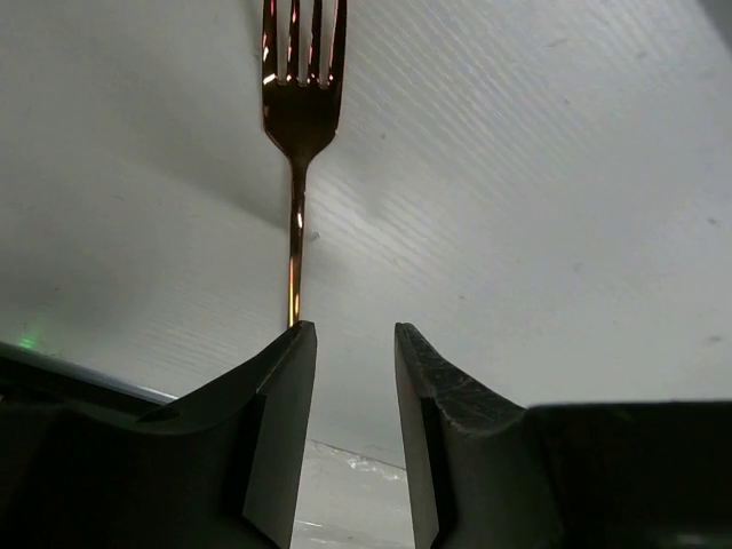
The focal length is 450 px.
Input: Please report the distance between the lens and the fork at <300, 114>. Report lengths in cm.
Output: 13.4 centimetres
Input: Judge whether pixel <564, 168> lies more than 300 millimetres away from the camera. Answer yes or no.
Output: no
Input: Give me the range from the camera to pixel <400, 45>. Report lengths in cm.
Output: 12.6 centimetres
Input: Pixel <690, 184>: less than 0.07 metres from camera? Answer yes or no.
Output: no
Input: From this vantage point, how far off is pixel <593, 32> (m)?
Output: 0.129 metres
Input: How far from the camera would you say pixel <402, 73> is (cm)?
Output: 13.1 centimetres
